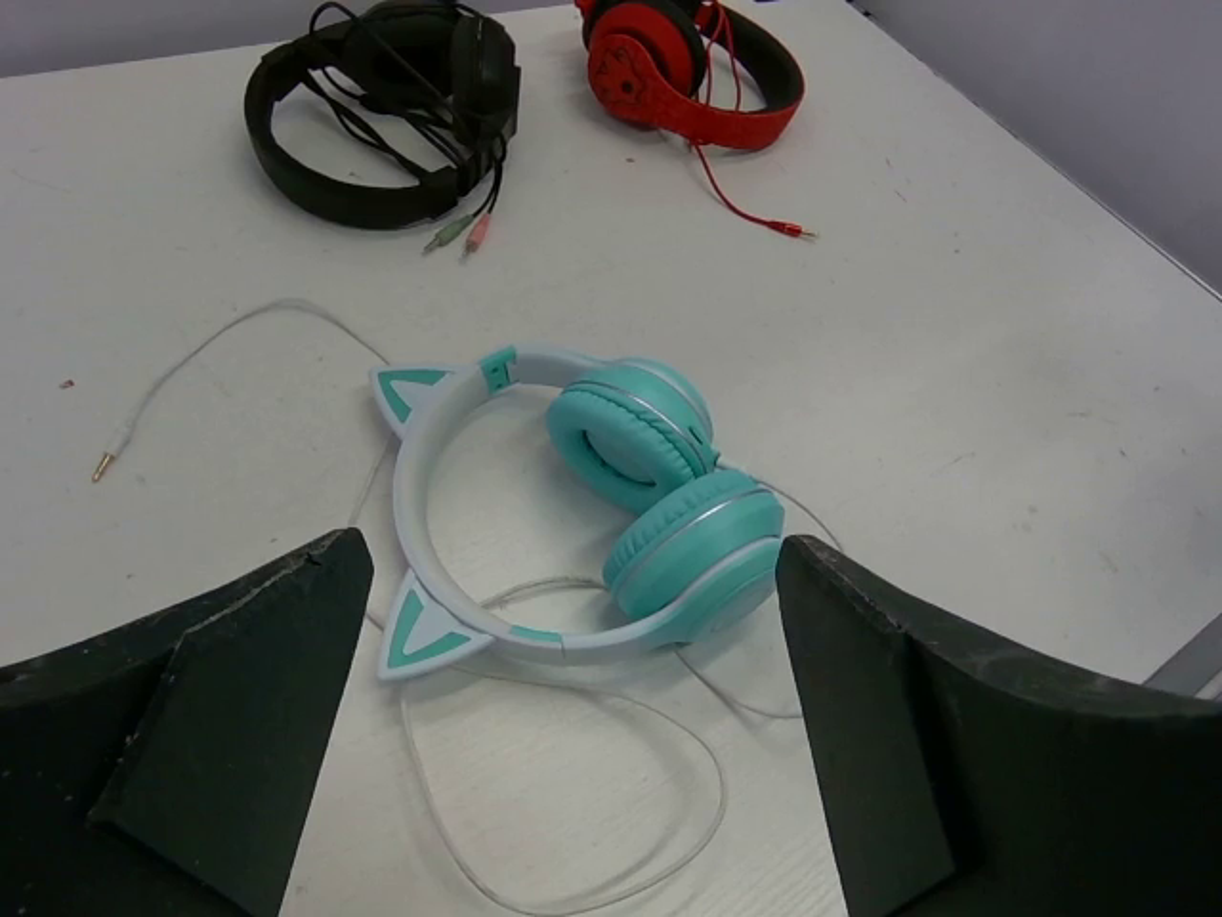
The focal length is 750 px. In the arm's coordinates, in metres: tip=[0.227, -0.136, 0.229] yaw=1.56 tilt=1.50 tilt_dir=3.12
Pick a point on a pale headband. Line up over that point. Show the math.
Pale headband: pixel (424, 501)
Spot straight below the gripper: (495, 788)
Error right in the image: about -0.048 m
Error up in the image: about 0.131 m
Image right, in the arm's axes = (cos(yaw), sin(yaw)) = (cos(1.56), sin(1.56)) = (0.011, 1.000)
Image up, in the arm's axes = (-sin(yaw), cos(yaw)) = (-1.000, 0.011)
Move = error right * image right + error up * image up = -0.048 * (0.011, 1.000) + 0.131 * (-1.000, 0.011) = (-0.132, -0.047) m
Target = tip + move = (0.227, -0.136) + (-0.132, -0.047) = (0.095, -0.183) m
Distance to move = sqrt((-0.132)^2 + (-0.047)^2) = 0.140 m
Lined up before the move (within 0.02 m)? 0.140 >= 0.02, so no
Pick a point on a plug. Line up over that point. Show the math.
Plug: pixel (105, 461)
Spot straight below the gripper: (495, 788)
Error right in the image: about -0.209 m
Error up in the image: about 0.142 m
Image right, in the arm's axes = (cos(yaw), sin(yaw)) = (cos(1.56), sin(1.56)) = (0.011, 1.000)
Image up, in the arm's axes = (-sin(yaw), cos(yaw)) = (-1.000, 0.011)
Move = error right * image right + error up * image up = -0.209 * (0.011, 1.000) + 0.142 * (-1.000, 0.011) = (-0.144, -0.207) m
Target = tip + move = (0.227, -0.136) + (-0.144, -0.207) = (0.083, -0.343) m
Distance to move = sqrt((-0.144)^2 + (-0.207)^2) = 0.252 m
Lined up before the move (within 0.02 m)? 0.252 >= 0.02, so no
